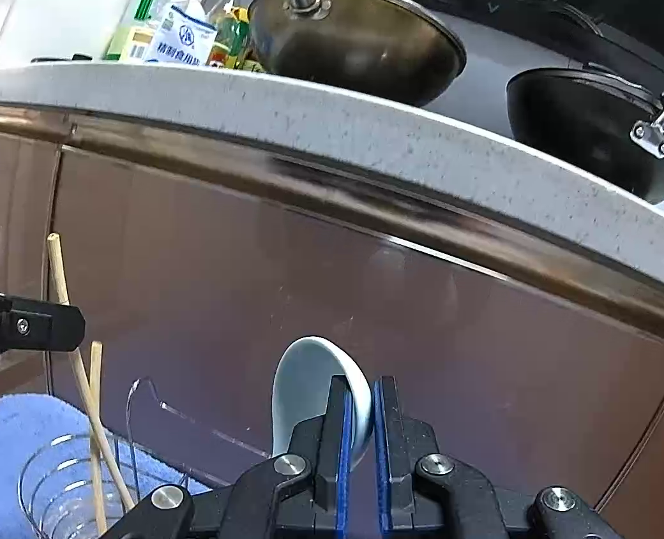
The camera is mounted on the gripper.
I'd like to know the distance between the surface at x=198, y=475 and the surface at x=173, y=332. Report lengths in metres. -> 0.141
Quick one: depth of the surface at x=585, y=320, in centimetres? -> 22.1
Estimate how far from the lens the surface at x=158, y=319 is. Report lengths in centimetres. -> 29.1
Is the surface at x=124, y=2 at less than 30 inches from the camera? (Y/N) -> Y
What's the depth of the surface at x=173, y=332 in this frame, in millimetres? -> 290
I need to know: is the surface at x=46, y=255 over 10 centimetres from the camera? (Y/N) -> Y
